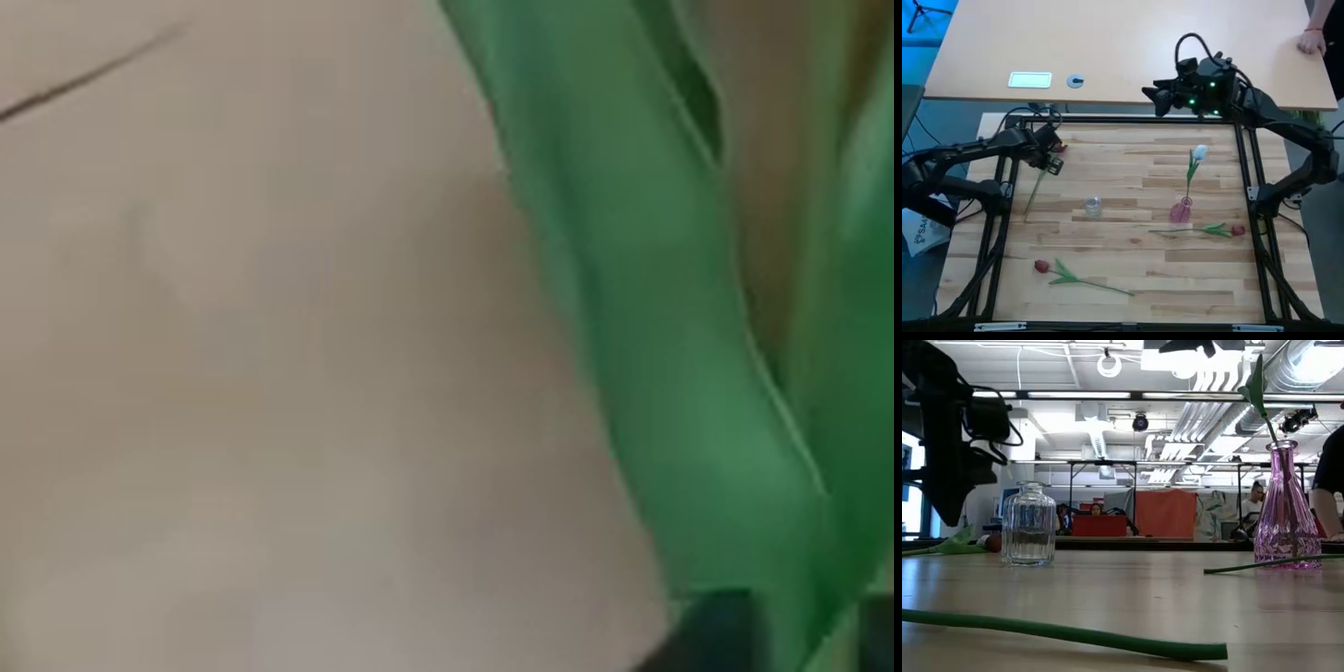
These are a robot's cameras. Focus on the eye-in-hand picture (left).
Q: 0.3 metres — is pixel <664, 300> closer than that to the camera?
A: Yes.
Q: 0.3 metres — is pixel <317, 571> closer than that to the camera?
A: Yes.
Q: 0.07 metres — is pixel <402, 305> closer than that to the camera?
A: No.
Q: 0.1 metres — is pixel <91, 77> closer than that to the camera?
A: No.
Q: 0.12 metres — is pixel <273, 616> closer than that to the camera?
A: No.
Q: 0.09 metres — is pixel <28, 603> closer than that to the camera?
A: No.
